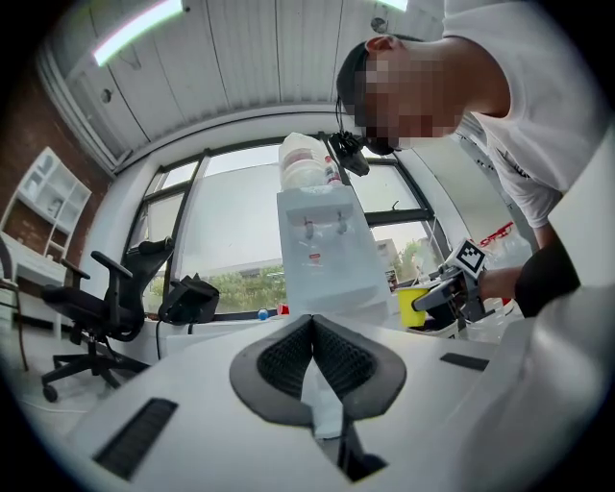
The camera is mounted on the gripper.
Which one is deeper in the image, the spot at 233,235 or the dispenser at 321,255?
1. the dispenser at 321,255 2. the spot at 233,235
2.
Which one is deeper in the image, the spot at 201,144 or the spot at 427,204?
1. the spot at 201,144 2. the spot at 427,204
1.
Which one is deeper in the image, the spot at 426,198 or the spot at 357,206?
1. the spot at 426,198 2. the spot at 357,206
1.
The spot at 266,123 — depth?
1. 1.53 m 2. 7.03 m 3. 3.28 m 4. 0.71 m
1.
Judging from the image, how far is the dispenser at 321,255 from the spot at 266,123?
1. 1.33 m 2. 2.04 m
2.
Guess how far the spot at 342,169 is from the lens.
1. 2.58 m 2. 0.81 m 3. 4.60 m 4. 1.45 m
4.
